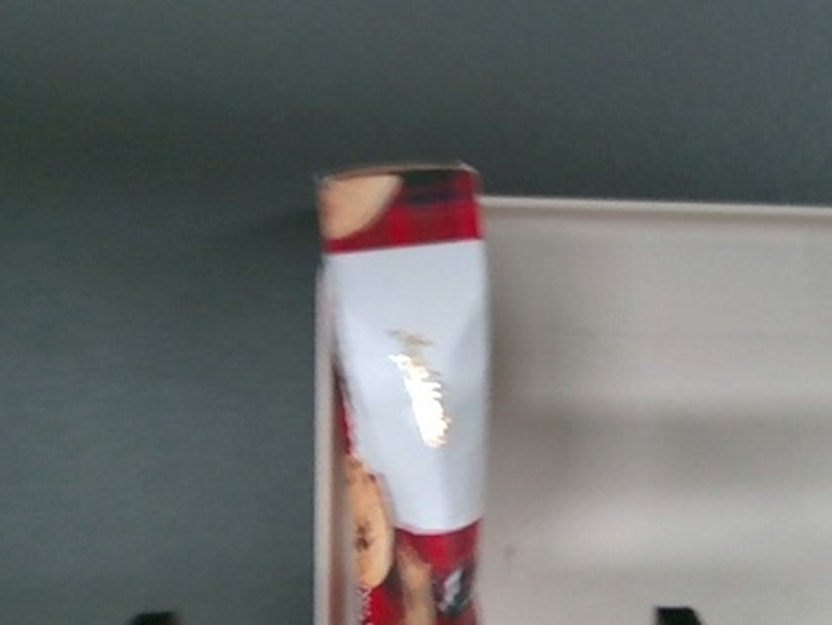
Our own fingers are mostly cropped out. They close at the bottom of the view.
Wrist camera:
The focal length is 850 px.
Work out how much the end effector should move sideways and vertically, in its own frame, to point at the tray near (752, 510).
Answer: right by 12.1cm and down by 3.9cm
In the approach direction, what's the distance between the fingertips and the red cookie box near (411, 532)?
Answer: approximately 3.8cm
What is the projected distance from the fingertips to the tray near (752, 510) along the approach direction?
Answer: approximately 16.0cm
